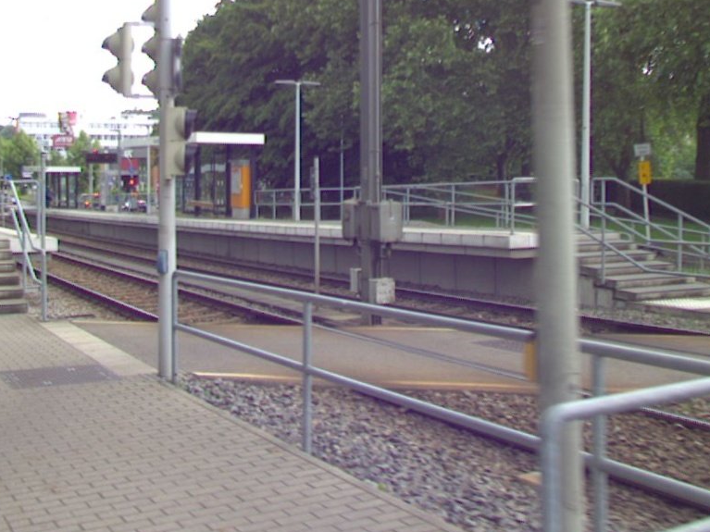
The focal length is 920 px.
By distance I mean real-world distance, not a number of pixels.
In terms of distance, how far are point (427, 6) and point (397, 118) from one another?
7.22m

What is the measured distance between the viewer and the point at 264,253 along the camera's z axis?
25626 millimetres

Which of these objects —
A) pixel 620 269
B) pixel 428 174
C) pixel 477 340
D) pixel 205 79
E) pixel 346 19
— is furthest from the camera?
pixel 205 79

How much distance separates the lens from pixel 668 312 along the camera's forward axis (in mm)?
13236

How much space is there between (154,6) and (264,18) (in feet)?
149

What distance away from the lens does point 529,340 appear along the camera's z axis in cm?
1014

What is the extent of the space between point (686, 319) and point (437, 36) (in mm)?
28511

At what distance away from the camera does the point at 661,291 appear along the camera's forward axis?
45.9 ft

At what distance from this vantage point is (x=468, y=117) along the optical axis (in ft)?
138

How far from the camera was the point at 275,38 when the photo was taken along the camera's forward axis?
165 feet

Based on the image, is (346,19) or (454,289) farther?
(346,19)

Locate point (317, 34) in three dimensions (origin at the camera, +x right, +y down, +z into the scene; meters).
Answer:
(-1.94, -11.25, 45.52)

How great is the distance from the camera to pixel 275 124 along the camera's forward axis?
5147 centimetres

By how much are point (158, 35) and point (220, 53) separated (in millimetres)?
46461

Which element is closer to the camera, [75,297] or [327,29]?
[75,297]

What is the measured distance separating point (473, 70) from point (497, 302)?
28094mm

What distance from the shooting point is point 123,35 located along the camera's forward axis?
7413 mm

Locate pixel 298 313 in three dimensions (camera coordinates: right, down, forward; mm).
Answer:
(-848, 659, 13615)

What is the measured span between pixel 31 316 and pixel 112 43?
18.1ft

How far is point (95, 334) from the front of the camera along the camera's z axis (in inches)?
399

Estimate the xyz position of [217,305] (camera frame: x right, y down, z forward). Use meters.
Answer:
(-2.15, 0.60, 14.39)

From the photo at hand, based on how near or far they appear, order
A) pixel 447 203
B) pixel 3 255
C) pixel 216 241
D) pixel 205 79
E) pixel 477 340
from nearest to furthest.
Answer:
pixel 477 340
pixel 3 255
pixel 447 203
pixel 216 241
pixel 205 79
